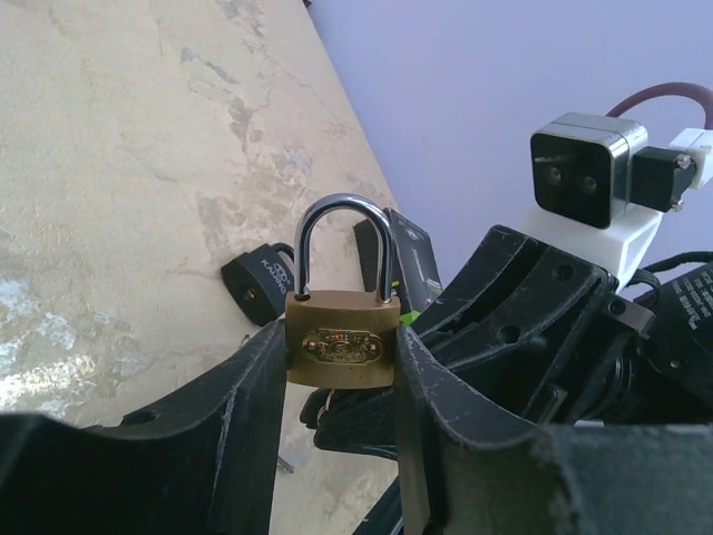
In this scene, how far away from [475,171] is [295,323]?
23.57 inches

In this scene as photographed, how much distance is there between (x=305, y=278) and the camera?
0.142 metres

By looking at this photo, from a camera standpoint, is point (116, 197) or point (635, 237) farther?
point (116, 197)

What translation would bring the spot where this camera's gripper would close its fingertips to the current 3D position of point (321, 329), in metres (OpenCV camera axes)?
(-0.005, -0.006, -0.008)

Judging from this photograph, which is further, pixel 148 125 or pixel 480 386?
pixel 148 125

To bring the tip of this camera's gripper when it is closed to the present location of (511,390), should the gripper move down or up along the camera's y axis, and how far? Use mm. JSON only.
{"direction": "down", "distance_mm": 24}

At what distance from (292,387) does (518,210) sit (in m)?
0.460

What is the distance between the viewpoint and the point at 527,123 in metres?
0.636

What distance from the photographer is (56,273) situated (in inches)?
9.57

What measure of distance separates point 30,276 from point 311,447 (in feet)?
0.736

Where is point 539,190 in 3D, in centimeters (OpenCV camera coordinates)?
(8.5, -3.9, 20.9)

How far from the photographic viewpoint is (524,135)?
0.641 m

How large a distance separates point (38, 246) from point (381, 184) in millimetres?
494

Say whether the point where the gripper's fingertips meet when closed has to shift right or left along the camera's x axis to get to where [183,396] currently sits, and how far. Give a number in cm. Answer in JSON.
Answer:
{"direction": "left", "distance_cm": 2.9}

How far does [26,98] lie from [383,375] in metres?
0.291

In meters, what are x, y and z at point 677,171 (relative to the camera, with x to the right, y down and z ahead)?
(0.122, -0.039, 0.166)

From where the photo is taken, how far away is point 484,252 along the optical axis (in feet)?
0.649

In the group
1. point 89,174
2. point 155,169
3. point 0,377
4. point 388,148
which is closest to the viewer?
point 0,377

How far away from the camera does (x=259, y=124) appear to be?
1.537 ft

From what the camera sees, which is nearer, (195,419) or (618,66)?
(195,419)

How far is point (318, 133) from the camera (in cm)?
57.1

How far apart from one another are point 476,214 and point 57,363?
588mm

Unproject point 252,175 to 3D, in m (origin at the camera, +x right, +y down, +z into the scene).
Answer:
(-0.109, -0.093, 0.423)

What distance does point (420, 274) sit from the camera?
0.518m

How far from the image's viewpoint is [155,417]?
0.253 ft

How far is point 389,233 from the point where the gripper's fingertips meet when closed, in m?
0.041

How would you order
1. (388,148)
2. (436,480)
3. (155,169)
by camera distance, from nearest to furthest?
(436,480), (155,169), (388,148)
